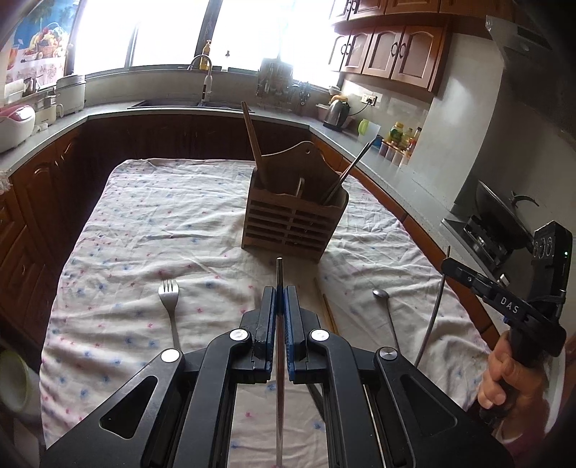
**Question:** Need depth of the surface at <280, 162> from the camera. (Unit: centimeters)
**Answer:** about 34.5 centimeters

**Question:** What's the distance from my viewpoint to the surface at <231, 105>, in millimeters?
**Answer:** about 1332 millimeters

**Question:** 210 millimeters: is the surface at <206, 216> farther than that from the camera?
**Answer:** yes

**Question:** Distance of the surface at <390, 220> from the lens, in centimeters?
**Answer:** about 59.1 centimeters

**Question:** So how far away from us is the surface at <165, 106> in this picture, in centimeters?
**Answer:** about 109.5 centimeters

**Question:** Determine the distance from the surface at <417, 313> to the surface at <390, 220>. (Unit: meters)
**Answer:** about 0.322 meters

